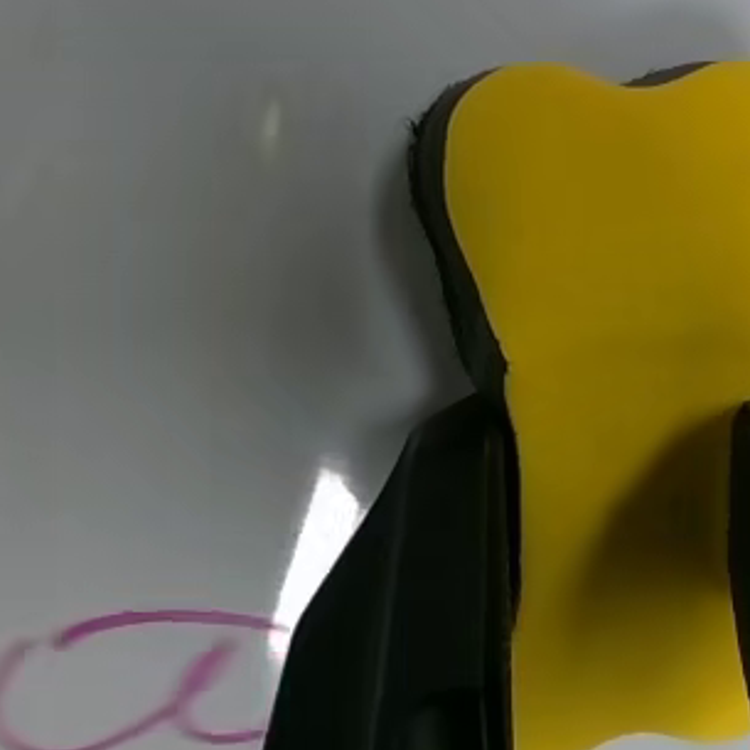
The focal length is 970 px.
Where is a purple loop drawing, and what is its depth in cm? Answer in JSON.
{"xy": [106, 687], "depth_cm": 11.4}
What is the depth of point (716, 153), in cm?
8.4
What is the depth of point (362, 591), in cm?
6.8
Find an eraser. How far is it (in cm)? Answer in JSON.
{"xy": [633, 340], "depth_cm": 8.5}
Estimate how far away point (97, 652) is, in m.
0.113
